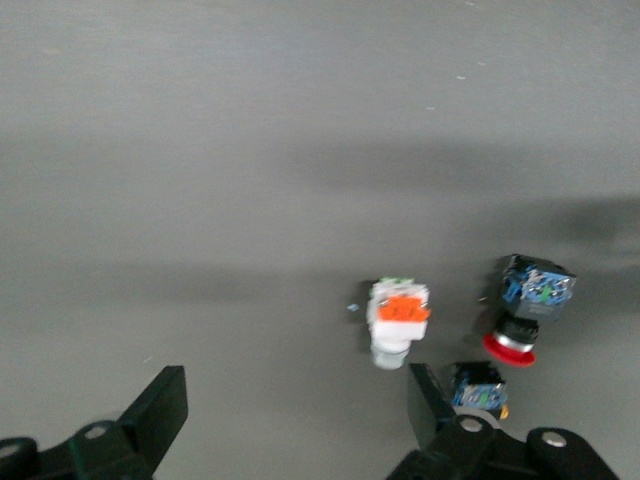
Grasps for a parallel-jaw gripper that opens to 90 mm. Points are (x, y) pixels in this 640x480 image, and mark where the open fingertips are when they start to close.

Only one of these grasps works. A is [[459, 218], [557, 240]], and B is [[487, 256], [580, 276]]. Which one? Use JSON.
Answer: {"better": "B", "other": "misses"}

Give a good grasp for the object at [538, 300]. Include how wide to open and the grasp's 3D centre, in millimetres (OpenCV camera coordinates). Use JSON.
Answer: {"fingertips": [[479, 273], [573, 289]], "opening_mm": 78, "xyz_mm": [154, 28, 290]}

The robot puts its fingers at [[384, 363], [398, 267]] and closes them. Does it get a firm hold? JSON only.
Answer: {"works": true}

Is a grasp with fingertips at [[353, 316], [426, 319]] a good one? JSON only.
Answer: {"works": true}

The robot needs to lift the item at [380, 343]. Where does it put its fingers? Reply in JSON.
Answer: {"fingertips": [[348, 310], [430, 321]]}

